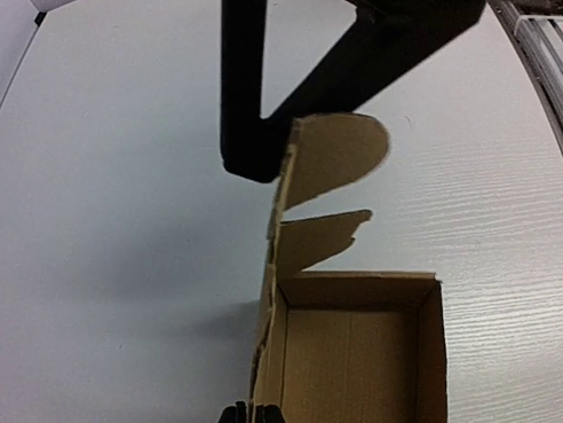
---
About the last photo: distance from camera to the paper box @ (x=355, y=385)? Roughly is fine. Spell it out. Twenty-five centimetres
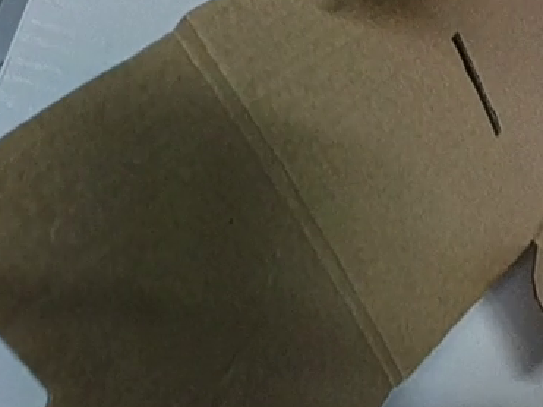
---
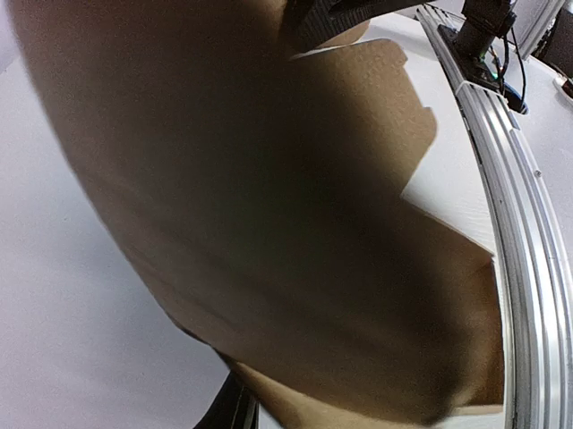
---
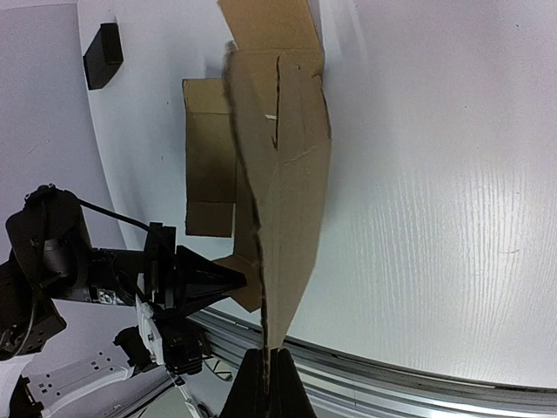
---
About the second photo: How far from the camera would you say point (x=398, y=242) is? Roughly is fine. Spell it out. Twelve centimetres
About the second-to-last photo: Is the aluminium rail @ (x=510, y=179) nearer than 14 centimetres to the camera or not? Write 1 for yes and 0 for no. 0
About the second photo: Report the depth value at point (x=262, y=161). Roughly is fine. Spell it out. Ten centimetres
